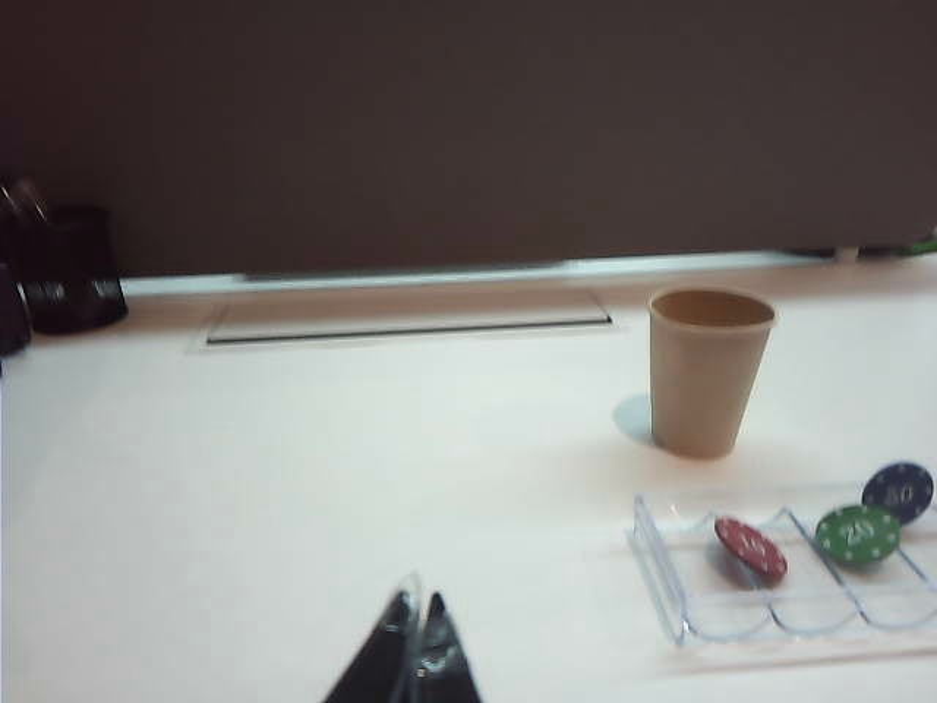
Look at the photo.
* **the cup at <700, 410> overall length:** 10.9 centimeters
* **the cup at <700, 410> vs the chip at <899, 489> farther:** The cup
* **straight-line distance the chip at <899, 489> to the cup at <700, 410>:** 10.8 centimeters
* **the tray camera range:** 31.6 centimeters
